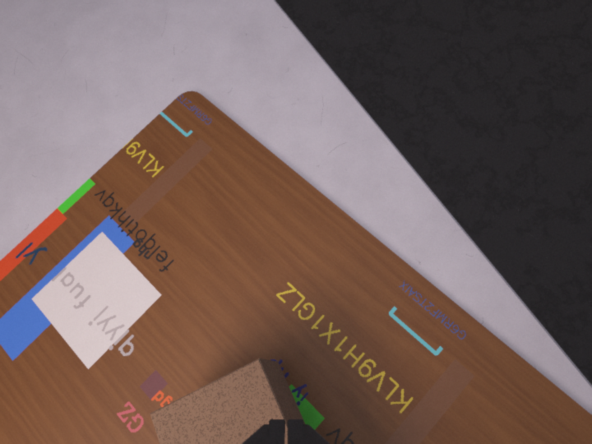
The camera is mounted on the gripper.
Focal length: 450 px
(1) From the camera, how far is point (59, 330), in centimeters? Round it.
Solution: Along the camera's viewing axis, point (59, 330) is 36 centimeters out.
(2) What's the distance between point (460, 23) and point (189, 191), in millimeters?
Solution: The straight-line distance between point (460, 23) and point (189, 191) is 1070 millimeters.
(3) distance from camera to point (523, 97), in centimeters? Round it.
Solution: Looking through the camera, point (523, 97) is about 109 centimeters away.
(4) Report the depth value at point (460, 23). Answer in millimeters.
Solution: The range from the camera to point (460, 23) is 1181 millimeters.
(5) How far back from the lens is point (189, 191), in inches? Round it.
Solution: The camera sees point (189, 191) at a depth of 15 inches.
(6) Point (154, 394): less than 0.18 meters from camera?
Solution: no
